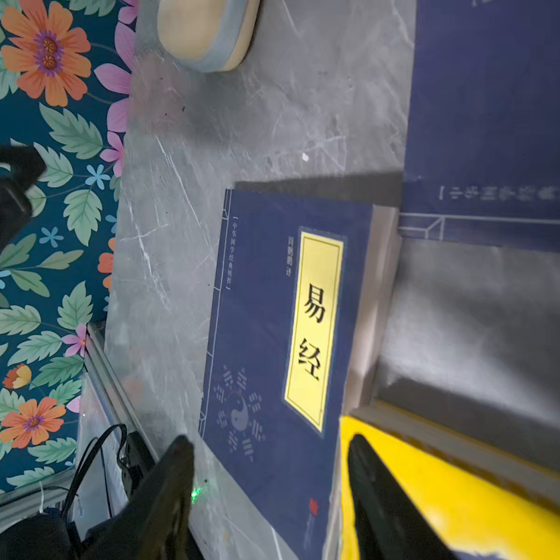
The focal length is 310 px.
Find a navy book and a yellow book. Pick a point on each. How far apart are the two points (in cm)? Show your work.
Navy book: pixel (294, 257), depth ≈ 17.0 cm
Yellow book: pixel (499, 508), depth ≈ 9.7 cm
Difference across the image ≈ 9.4 cm
Depth difference = 17.0 - 9.7 = 7.3 cm
Distance = √(difference across the image² + depth difference²) = √(9.4² + 7.3²) = 11.9 cm
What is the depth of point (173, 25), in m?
0.204
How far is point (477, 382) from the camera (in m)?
0.124
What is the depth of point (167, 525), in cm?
7.4
